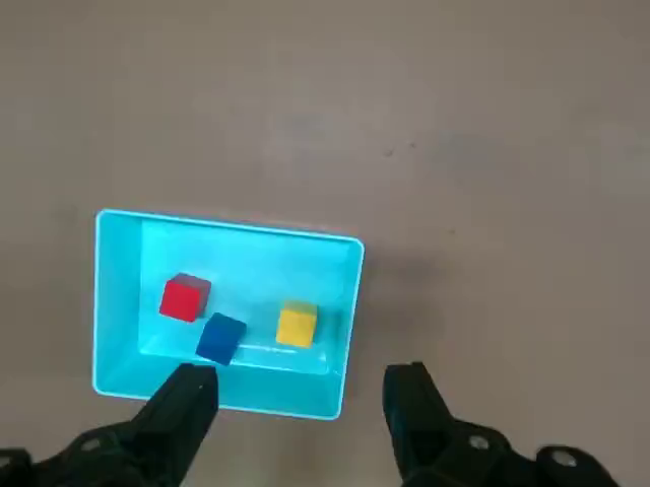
width check, the yellow block at (297, 327) vs 4.8 in: is it wider
A: Yes
B: No
B: No
With the gripper opened to 5 in, will the red block at (186, 294) fit between the fingers?
A: Yes
B: No
A: Yes
What's the distance between the yellow block at (297, 327) and the blue block at (221, 335)?
A: 8 in
B: 2 in
C: 4 in
C: 4 in
distance from camera to the red block at (186, 294)?
A: 31 in
B: 46 in
C: 21 in
C: 21 in
